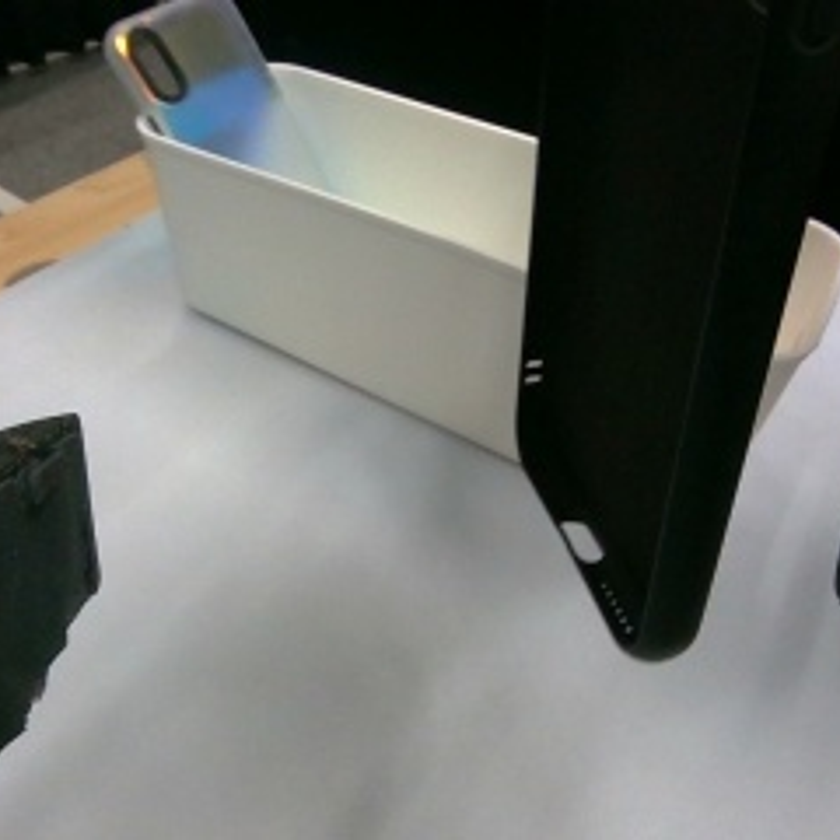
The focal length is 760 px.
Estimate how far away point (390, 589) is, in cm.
27.2
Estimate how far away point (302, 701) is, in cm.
24.1
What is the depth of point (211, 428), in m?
0.324
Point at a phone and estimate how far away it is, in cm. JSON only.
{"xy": [194, 89], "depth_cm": 33.0}
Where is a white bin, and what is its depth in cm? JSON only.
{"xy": [355, 264], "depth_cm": 29.2}
